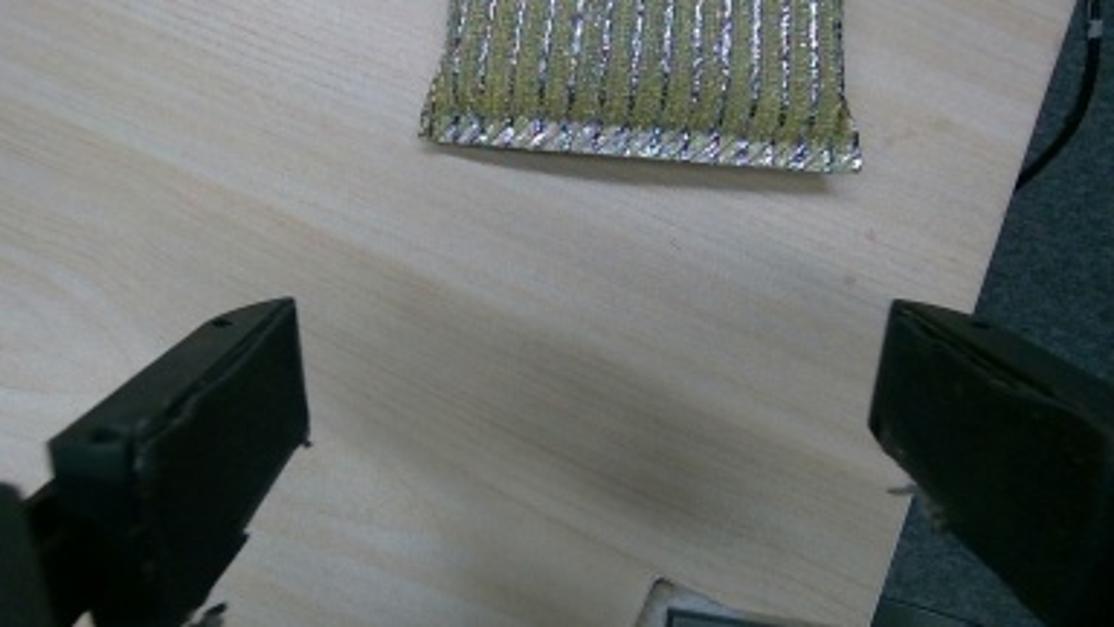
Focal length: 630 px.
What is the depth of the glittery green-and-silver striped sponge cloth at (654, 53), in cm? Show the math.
True span ~ 9.1 cm
Endpoints: (445, 53), (839, 53)
Span in pixels = 839 - 445 = 394 px
Depth = focal length * true span / span in pixels = 630 * 9.1 / 394 = 14.6 cm
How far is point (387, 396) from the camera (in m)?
0.14
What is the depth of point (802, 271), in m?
0.14
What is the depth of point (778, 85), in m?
0.14
